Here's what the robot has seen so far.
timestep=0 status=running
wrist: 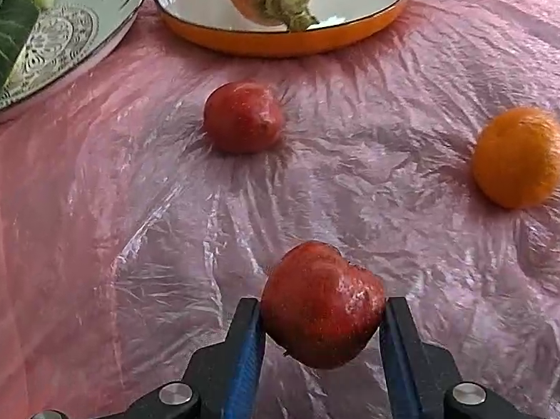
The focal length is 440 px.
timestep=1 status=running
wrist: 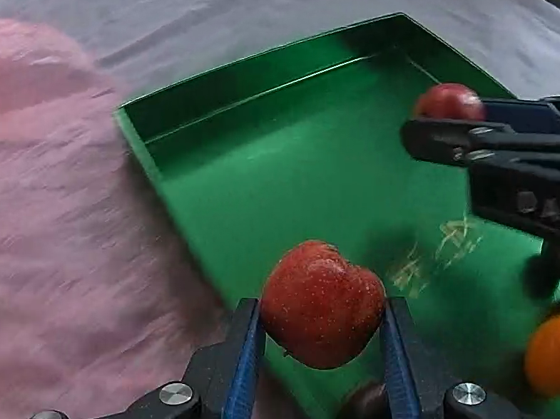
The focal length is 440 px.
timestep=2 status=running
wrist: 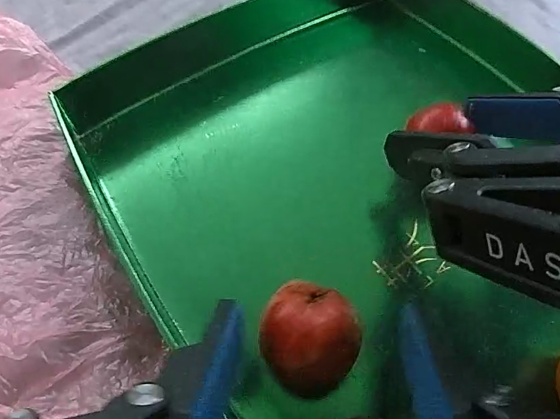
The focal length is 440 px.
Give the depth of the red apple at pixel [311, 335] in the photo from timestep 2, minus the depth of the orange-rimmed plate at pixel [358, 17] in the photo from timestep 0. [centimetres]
-11.1 cm.
